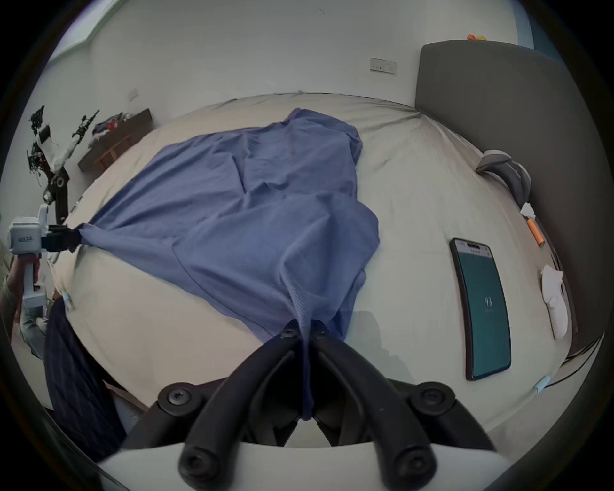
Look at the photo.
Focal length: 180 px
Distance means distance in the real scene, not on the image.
(1) Please determine how far apart the spot at x=452, y=159 and the spot at x=194, y=383 are.
Solution: 62.5 centimetres
(2) How far away from the viewer does the spot at x=373, y=242 sit?
Solution: 18.4 centimetres
(3) Distance between the spot at x=373, y=242 and the spot at x=430, y=257 please
Solution: 7.0 centimetres
(4) How far back from the lens is the spot at x=188, y=316?
Solution: 14.8 centimetres
(5) Which is farther away in this picture, the spot at x=452, y=159 or the spot at x=231, y=366?
Solution: The spot at x=452, y=159
(6) What's the z-distance of the spot at x=384, y=301 from the camera?
Solution: 14.9 centimetres
